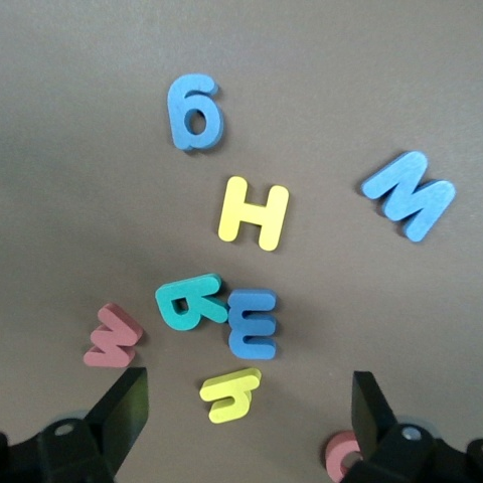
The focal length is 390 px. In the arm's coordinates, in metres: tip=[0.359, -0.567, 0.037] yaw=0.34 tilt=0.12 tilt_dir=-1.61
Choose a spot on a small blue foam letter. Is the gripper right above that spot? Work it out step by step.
Small blue foam letter: pixel (192, 91)
Spot straight below the gripper: (258, 349)
Offset right in the picture: about -0.027 m
Offset up in the picture: about 0.128 m
Picture right, in the arm's axes = (cos(yaw), sin(yaw)) = (cos(0.34), sin(0.34)) = (0.943, 0.333)
Picture up, in the arm's axes = (-sin(yaw), cos(yaw)) = (-0.333, 0.943)
Move = offset right * picture right + offset up * picture up = -0.027 * (0.943, 0.333) + 0.128 * (-0.333, 0.943) = (-0.068, 0.112) m
Target = tip + move = (0.359, -0.567) + (-0.068, 0.112) = (0.291, -0.455) m
Distance to move = sqrt((-0.068)^2 + 0.112^2) = 0.131 m
Lined up (within 0.02 m)? 0.131 >= 0.02, so no
